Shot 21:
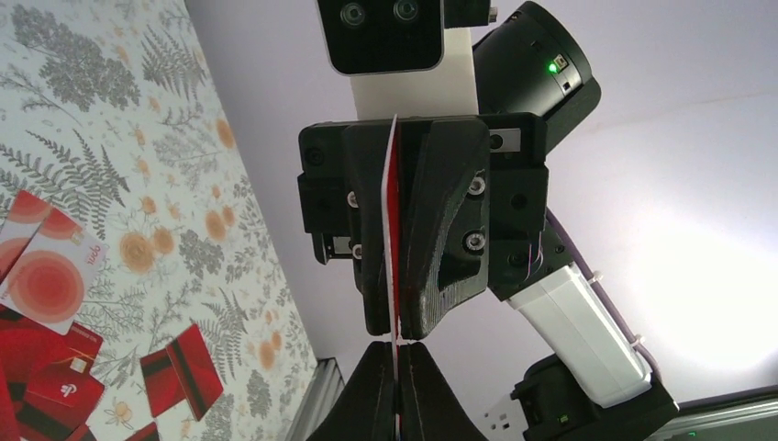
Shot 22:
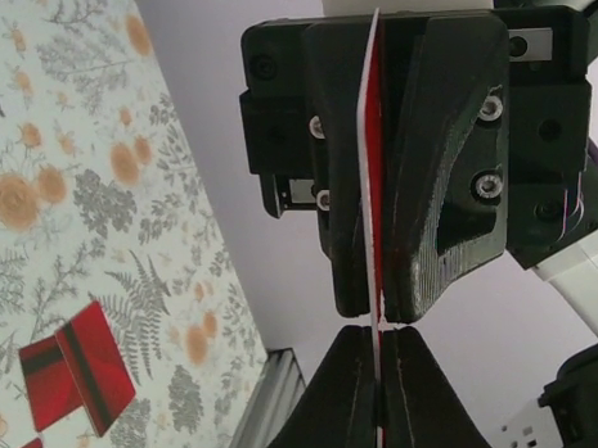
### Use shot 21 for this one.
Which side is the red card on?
Left.

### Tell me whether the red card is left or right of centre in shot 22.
Left.

